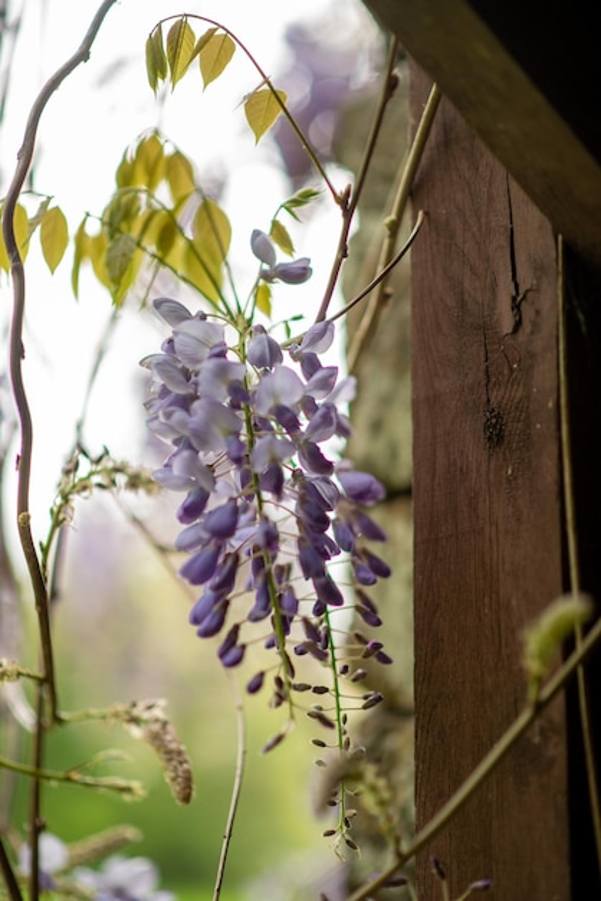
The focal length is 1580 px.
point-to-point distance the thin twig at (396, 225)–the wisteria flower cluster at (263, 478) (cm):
24.1
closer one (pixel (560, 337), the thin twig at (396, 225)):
pixel (560, 337)
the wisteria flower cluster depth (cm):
75.6
